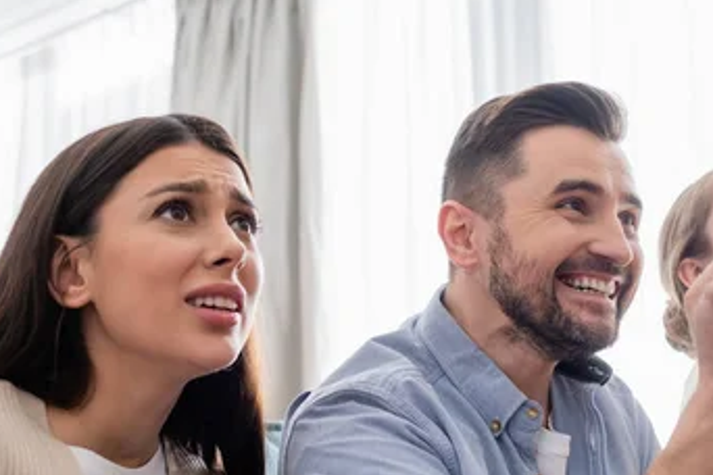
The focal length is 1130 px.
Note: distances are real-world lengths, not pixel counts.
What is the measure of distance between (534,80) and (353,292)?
32.7 inches

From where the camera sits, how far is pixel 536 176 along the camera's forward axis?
124 cm

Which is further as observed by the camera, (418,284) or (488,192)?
(418,284)

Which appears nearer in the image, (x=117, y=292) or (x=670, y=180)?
(x=117, y=292)

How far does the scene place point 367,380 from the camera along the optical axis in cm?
110

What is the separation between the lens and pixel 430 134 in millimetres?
3233

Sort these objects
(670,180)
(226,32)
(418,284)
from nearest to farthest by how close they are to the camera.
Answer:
(670,180), (418,284), (226,32)

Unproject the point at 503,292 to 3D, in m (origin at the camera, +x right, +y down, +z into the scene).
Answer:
(0.16, 0.06, 1.22)

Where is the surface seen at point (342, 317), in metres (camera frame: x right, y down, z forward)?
(-0.04, 0.24, 3.34)

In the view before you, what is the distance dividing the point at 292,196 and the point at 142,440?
7.83 feet

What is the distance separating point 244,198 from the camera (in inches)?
47.0

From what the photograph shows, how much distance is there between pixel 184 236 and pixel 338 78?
245 cm

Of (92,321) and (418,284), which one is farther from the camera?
(418,284)

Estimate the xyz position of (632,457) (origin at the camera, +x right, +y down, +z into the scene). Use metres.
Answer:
(0.32, 0.25, 1.27)

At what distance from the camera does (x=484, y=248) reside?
4.15 feet

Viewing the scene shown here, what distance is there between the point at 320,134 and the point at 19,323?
94.9 inches

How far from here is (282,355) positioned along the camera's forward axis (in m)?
3.39

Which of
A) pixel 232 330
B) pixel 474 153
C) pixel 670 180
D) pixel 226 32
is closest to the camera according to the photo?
pixel 232 330

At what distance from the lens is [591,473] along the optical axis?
1201 millimetres

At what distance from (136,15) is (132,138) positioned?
10.6ft

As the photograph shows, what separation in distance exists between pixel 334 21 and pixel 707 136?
1.37 metres

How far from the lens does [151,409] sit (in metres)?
1.13

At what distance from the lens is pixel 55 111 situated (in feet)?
14.8
